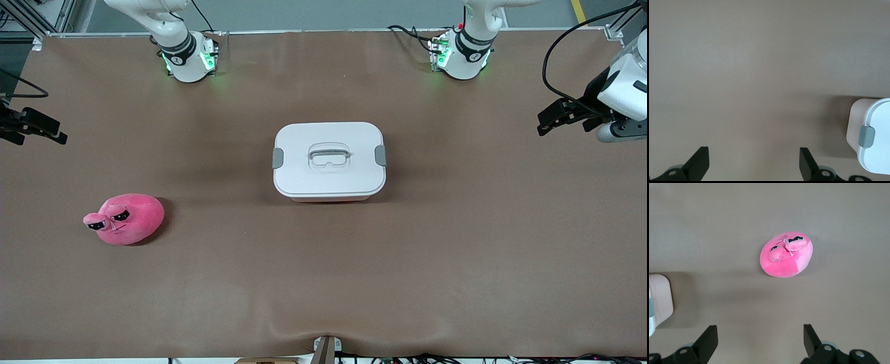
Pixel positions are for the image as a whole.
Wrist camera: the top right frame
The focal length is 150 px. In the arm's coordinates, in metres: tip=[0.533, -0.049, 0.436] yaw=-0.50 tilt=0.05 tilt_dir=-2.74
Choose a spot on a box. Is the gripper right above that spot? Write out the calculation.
Box: at (872, 137)
Where the gripper would land: (764, 98)
Offset right in the image: about 0.318 m
Offset up in the image: about -0.098 m
Image right, in the arm's axes = (cos(yaw), sin(yaw)) = (cos(-0.50), sin(-0.50)) = (0.878, -0.479)
Image up, in the arm's axes = (-sin(yaw), cos(yaw)) = (0.479, 0.878)
Move = offset right * image right + offset up * image up = 0.318 * (0.878, -0.479) + (-0.098) * (0.479, 0.878) = (0.232, -0.238) m
Target = tip + move = (0.533, -0.049) + (0.232, -0.238) = (0.765, -0.287) m
Length of the move = sqrt(0.232^2 + (-0.238)^2) = 0.332 m
Lined up (within 0.02 m)? 0.332 >= 0.02, so no
